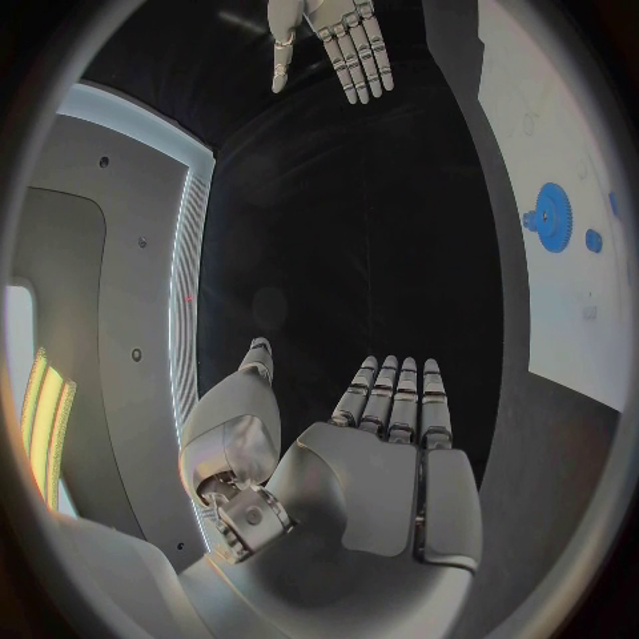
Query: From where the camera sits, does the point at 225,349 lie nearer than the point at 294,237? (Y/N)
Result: N.
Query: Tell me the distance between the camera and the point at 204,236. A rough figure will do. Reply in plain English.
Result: The point at 204,236 appears at a camera distance of 117 cm.
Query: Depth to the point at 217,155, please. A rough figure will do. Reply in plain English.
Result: The point at 217,155 appears at a camera distance of 116 cm.
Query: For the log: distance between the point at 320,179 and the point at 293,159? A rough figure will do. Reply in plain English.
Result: The vector from the point at 320,179 to the point at 293,159 has a length of 22 cm.
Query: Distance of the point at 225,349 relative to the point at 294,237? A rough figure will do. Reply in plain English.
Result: The segment joining the point at 294,237 and the point at 225,349 has a length of 68 cm.
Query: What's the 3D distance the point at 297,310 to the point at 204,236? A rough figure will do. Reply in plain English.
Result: Measured in 3D, the distance from the point at 297,310 to the point at 204,236 is 105 cm.
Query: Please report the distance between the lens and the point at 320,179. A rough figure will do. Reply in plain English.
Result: The distance from the camera to the point at 320,179 comes out to 67 cm.
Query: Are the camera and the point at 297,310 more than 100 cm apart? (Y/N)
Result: N.
